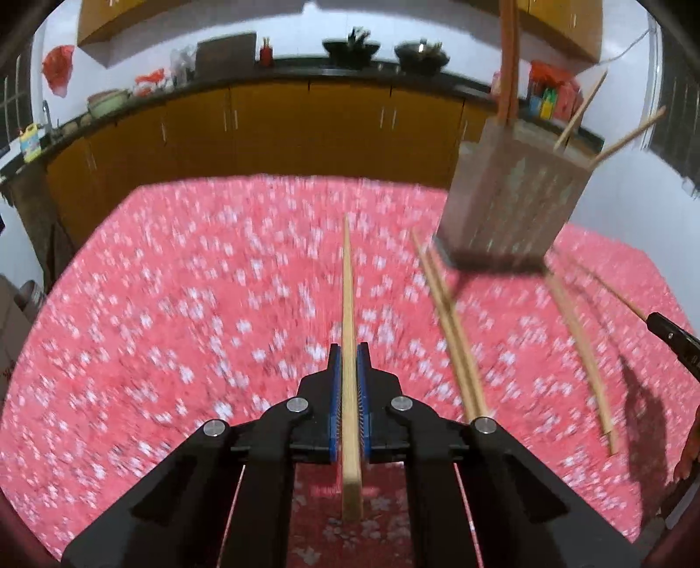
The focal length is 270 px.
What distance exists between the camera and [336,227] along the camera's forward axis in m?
0.275

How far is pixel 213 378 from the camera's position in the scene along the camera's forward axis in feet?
0.498

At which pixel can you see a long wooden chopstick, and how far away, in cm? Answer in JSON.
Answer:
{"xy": [348, 284], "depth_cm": 16.6}

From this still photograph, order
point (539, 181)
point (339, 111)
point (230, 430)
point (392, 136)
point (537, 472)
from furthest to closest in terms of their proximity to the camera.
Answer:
point (392, 136), point (339, 111), point (539, 181), point (230, 430), point (537, 472)

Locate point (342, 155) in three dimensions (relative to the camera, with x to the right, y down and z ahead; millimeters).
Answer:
(-35, -640, 1239)

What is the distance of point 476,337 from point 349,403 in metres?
0.138

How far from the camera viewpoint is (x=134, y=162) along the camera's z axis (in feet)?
3.505

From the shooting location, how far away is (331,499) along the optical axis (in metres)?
0.110

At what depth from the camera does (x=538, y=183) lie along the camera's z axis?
0.174 metres

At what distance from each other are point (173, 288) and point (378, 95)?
1.230m

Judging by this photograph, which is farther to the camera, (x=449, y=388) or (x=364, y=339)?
(x=364, y=339)

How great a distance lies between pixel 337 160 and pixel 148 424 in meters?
1.345

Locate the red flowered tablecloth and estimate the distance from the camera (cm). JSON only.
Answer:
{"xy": [175, 306], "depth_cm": 18.6}

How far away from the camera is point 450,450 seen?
2.43 inches

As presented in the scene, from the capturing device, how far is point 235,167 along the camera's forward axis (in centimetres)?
122.5

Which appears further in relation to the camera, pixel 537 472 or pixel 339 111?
pixel 339 111

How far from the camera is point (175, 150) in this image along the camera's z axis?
109.0 centimetres

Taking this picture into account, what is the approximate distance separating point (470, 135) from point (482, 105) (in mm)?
184

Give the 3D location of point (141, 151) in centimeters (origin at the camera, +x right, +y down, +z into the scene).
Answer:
(-116.3, -73.9, 103.7)

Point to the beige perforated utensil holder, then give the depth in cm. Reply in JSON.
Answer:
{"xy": [512, 197], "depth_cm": 18.6}
